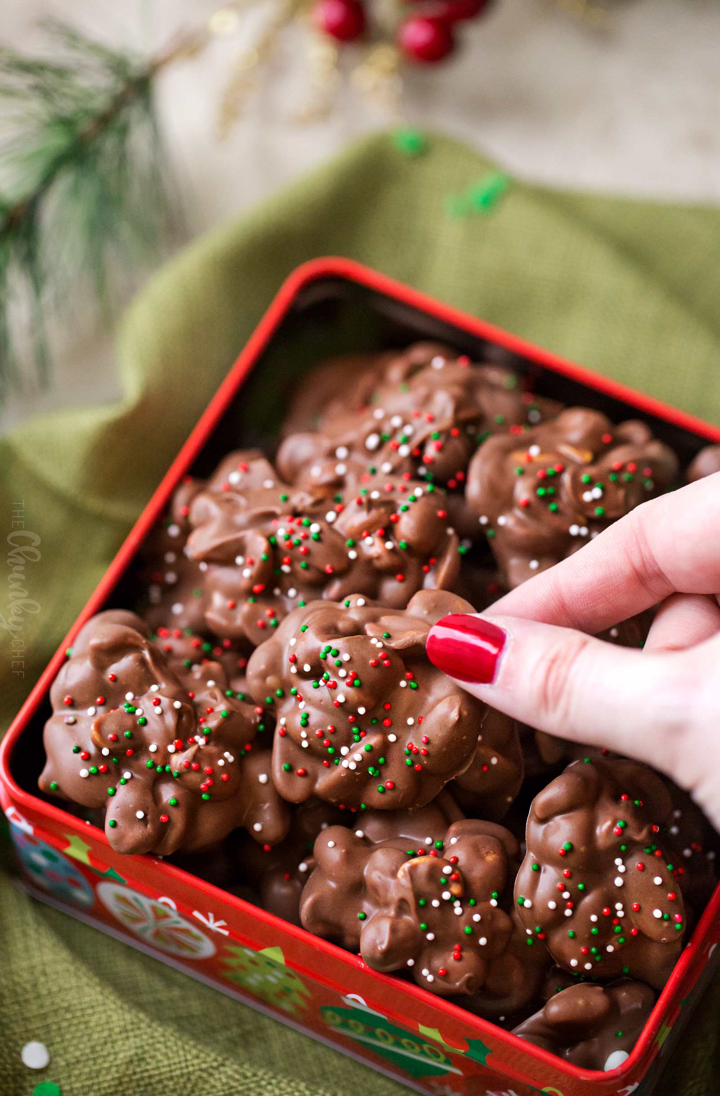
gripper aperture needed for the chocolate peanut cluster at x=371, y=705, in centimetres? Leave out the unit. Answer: 4.8
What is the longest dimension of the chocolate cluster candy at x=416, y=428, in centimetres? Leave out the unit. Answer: 5.4
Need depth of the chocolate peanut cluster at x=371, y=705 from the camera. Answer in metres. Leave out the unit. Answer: 0.275
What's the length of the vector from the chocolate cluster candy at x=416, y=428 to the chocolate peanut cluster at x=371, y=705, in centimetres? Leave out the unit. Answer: 6.2
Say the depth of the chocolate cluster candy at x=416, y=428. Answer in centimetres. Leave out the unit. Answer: 31.2
